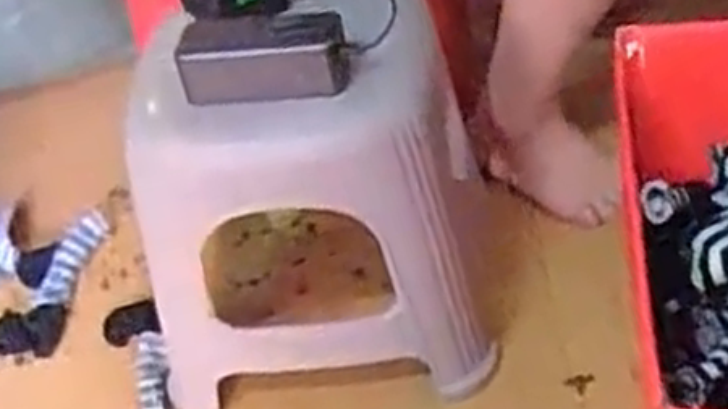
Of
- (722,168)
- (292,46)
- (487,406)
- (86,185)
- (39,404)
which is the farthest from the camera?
(86,185)

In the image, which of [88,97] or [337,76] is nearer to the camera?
[337,76]

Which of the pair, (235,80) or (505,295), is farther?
(505,295)

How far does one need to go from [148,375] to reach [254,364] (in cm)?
16.7

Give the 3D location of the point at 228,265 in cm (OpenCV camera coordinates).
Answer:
(-14.5, 6.6, 127.6)

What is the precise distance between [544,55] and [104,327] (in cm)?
56.5

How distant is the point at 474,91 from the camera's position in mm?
1293

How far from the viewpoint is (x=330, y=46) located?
94.3 cm

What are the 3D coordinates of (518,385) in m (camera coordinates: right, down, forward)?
(0.145, 0.169, 1.083)

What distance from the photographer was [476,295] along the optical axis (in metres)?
1.155

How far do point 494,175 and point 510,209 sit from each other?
0.051 metres

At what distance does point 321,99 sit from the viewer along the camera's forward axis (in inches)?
37.62

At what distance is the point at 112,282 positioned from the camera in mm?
1328

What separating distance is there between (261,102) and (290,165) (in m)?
0.066

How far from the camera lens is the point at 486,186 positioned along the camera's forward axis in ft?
4.278

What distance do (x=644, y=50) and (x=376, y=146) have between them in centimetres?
23.0

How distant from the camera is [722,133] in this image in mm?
859

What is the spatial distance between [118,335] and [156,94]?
363mm

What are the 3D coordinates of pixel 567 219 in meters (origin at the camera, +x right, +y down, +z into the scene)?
(0.223, 0.016, 1.255)

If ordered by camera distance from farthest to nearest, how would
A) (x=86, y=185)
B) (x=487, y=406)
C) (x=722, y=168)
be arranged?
(x=86, y=185) → (x=487, y=406) → (x=722, y=168)

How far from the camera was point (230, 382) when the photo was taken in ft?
3.679

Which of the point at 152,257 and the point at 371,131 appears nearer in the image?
the point at 371,131

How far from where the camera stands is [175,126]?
0.991 meters
